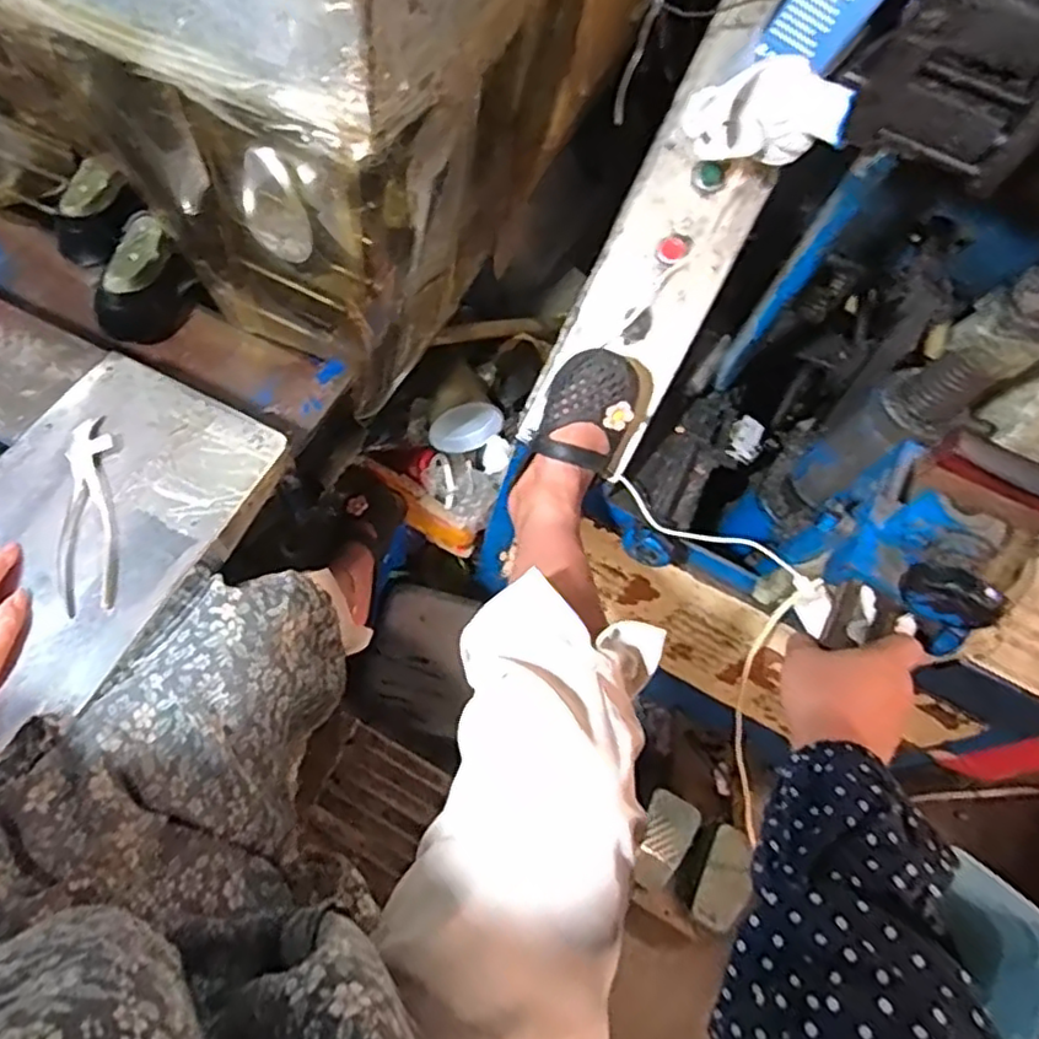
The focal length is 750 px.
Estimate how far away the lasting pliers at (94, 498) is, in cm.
67.6
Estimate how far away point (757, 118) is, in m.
0.647
